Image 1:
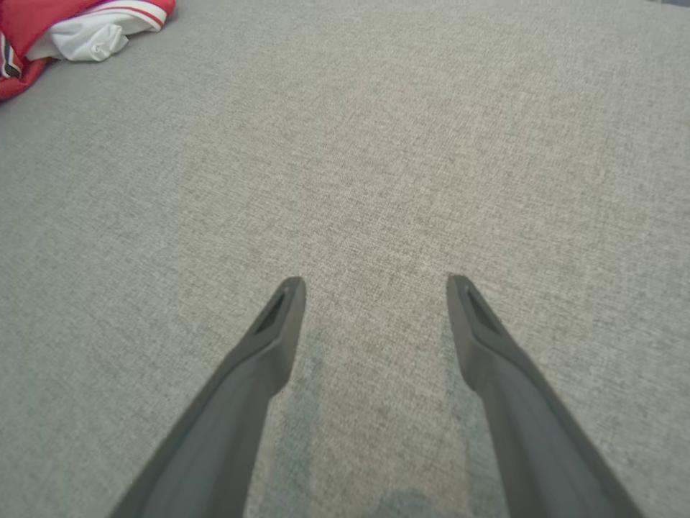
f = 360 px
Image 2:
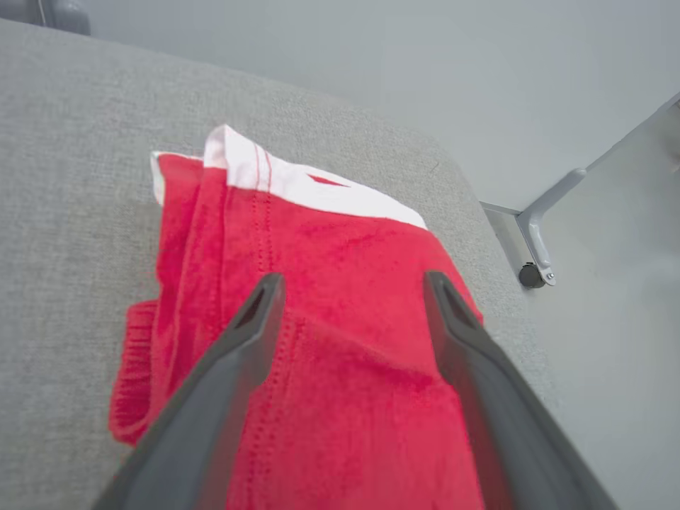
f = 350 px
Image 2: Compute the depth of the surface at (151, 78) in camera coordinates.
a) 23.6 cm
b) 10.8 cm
a
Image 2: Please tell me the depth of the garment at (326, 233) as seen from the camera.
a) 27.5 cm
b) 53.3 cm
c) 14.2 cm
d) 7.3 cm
c
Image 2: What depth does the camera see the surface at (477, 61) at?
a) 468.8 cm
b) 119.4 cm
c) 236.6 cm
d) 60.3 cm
d
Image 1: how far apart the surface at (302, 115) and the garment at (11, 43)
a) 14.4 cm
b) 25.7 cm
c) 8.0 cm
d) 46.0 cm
b
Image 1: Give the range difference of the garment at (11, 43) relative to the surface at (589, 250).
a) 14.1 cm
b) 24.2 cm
a
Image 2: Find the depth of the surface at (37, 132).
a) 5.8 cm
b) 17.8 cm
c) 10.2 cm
b
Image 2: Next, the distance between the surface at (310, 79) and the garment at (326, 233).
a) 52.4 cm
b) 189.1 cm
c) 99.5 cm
a
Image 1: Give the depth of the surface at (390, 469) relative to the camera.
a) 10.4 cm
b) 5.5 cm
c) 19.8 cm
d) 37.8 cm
a
